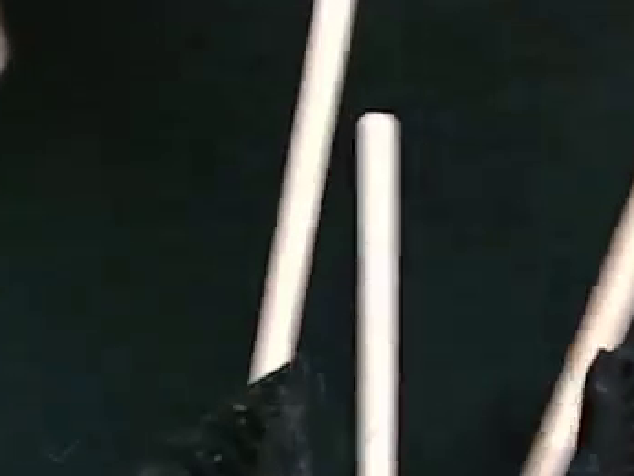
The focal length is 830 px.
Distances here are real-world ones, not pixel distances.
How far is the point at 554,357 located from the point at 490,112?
0.045 metres

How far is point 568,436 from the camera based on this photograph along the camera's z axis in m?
0.147

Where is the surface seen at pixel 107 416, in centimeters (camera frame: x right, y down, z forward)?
(-3.8, 3.2, 15.2)

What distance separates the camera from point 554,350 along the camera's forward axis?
14.6cm

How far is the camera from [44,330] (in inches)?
5.93

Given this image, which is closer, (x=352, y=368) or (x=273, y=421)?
(x=273, y=421)

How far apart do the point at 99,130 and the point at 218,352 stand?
0.043 meters

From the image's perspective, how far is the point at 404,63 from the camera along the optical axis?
14.0 cm

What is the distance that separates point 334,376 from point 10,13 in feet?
0.267

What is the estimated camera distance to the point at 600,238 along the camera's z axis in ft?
0.467

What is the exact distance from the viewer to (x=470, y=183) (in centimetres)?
14.3

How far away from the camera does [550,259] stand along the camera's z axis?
144mm

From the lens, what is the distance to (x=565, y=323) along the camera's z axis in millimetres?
145

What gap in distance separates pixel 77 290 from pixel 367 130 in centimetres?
5.8

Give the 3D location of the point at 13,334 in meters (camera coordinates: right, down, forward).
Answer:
(-0.053, 0.017, 0.151)

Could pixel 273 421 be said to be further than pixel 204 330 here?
No

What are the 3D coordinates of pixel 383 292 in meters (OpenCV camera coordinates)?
(0.012, 0.009, 0.145)

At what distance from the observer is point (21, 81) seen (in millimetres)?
145

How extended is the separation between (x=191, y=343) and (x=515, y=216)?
6.2 centimetres

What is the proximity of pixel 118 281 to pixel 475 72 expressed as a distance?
71 millimetres
